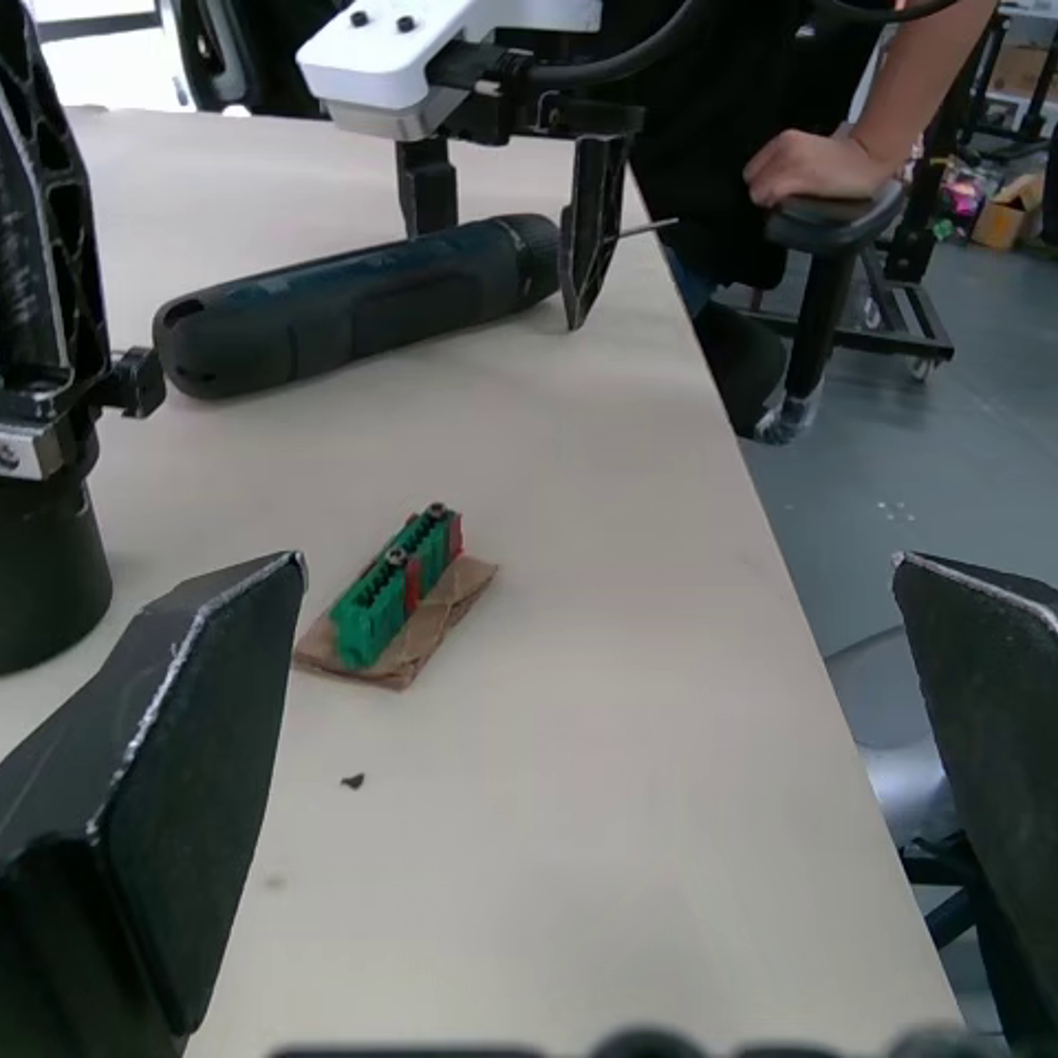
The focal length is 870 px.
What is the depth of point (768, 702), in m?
0.207
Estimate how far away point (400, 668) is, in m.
0.198
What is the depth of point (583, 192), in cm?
32.5
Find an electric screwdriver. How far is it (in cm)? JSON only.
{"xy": [276, 329], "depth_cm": 29.7}
